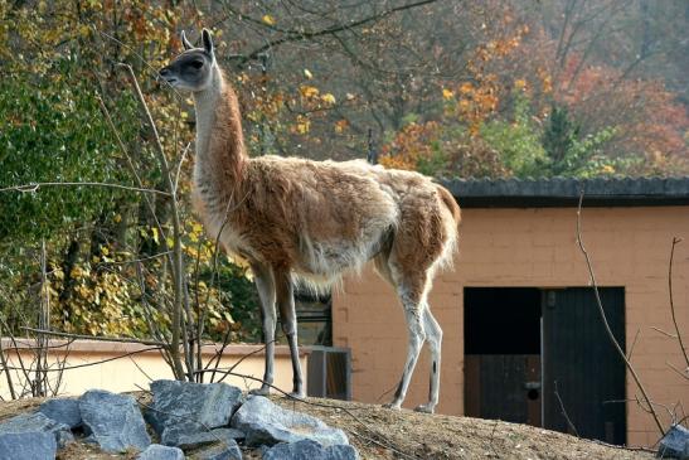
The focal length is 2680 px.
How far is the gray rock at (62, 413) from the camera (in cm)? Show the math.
Endpoints: (38, 410), (79, 410)
True size: about 21.4 cm
Size in the image = 79 - 38 = 41 px
Depth = focal length * true size / size in the image = 2680 * 21.4 / 41 = 1398.8 cm
